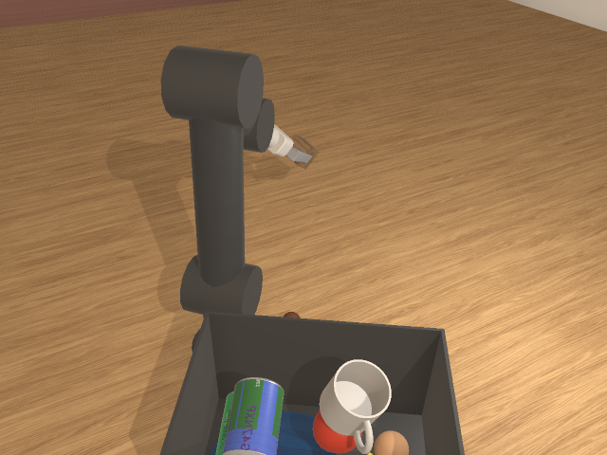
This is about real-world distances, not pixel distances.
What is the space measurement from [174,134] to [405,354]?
1.263 m

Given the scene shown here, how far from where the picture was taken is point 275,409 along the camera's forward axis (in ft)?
2.567

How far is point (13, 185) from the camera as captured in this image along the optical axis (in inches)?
62.96

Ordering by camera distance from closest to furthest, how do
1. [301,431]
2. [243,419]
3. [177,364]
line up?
1. [243,419]
2. [301,431]
3. [177,364]

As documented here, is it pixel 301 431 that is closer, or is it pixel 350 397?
pixel 350 397

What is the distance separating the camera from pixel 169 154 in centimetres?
176.4

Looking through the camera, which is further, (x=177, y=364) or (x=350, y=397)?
(x=177, y=364)

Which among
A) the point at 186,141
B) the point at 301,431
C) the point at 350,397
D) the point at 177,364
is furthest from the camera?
the point at 186,141

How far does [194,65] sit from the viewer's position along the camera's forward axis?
30.08 inches

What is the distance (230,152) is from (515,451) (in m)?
0.691

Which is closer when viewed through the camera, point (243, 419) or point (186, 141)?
point (243, 419)

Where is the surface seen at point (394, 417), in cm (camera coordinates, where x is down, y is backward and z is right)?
(34.0, -98.5, 16.2)

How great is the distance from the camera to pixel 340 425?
0.787 meters

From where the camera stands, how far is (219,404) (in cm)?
100.2

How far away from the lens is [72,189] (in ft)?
5.208

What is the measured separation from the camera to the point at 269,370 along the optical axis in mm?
953

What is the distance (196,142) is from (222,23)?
233.3 cm

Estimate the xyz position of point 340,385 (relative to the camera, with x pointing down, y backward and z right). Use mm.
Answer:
(244, -851, 58)

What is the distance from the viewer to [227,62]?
76.1 centimetres

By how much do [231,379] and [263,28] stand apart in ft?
7.509

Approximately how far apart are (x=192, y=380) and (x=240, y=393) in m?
0.075

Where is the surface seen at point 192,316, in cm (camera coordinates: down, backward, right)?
(19.1, -118.5, -24.0)

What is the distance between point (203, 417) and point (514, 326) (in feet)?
2.229
